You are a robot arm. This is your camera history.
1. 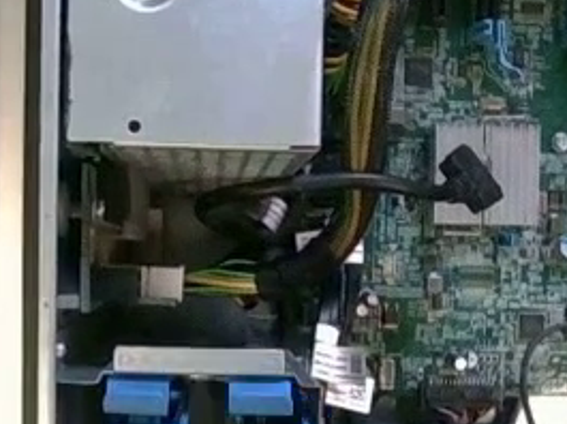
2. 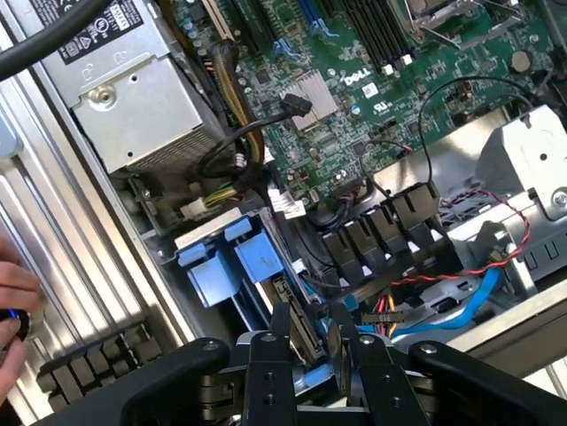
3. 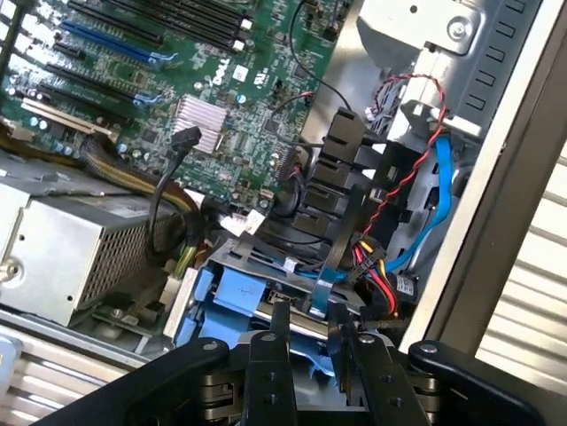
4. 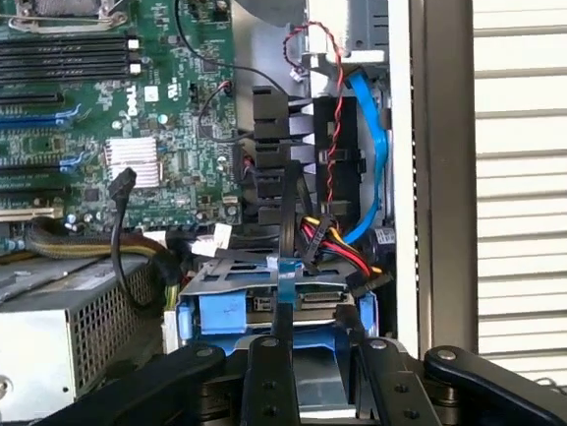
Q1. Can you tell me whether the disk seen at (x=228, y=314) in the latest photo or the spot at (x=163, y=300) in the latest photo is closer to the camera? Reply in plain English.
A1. I'd say the disk seen at (x=228, y=314) in the latest photo.

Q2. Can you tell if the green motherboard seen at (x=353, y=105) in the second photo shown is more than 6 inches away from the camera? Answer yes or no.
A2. Yes

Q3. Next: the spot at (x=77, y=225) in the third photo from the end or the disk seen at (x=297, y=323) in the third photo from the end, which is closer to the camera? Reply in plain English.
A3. The disk seen at (x=297, y=323) in the third photo from the end, I think.

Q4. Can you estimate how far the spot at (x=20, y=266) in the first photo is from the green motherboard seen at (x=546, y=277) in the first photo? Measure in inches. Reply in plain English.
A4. Approximately 9 inches.

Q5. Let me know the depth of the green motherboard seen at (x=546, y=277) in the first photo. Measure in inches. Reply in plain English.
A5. Depth: 15 inches.

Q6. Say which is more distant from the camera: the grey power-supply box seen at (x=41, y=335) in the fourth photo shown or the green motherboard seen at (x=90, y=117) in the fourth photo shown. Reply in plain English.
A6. I think the green motherboard.

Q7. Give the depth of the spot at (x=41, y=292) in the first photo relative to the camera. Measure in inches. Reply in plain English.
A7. 8 inches, roughly.

